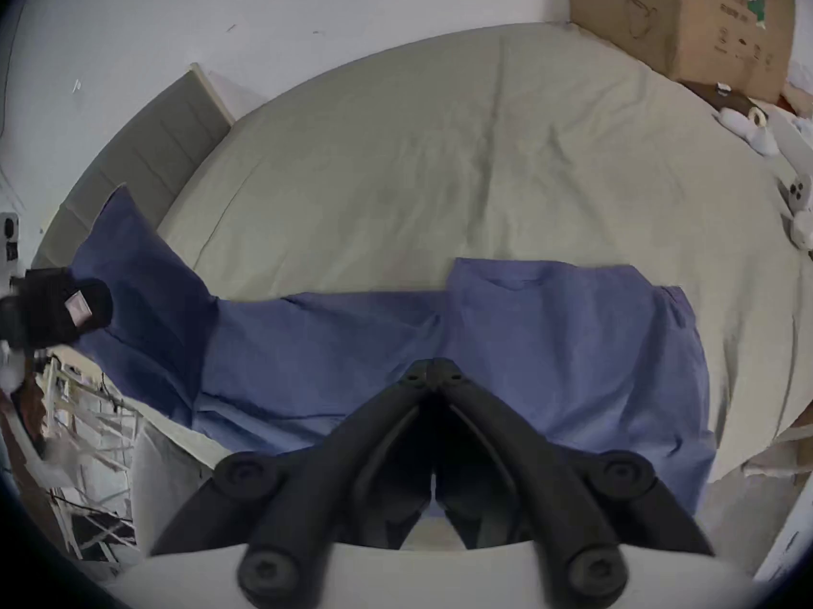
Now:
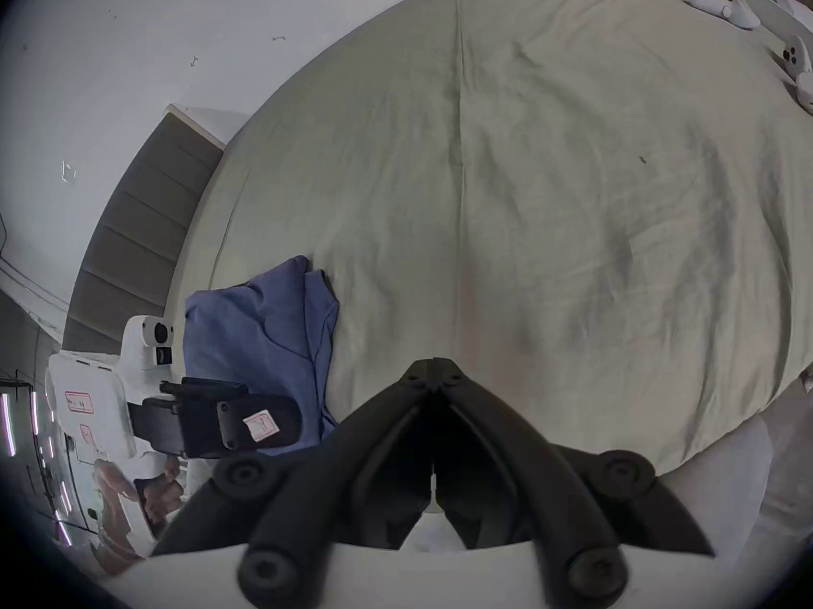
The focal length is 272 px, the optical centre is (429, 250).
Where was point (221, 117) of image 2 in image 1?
[239, 91]
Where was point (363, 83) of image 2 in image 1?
[394, 115]
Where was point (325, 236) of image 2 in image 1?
[330, 270]
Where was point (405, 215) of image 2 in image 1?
[416, 278]
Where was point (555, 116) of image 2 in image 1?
[571, 220]
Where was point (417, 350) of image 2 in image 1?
hidden
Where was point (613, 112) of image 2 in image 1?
[622, 230]
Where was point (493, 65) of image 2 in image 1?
[526, 146]
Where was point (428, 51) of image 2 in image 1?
[465, 105]
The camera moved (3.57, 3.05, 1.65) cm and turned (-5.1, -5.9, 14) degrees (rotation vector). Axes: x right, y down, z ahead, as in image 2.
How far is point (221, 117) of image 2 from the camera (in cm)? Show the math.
Same point in image 1: (239, 91)
Lens distortion: too large to triangulate
Estimated depth ≈ 91.0 cm
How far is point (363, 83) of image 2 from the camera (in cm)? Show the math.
Same point in image 1: (394, 115)
Lens distortion: too large to triangulate
Estimated depth ≈ 39.9 cm
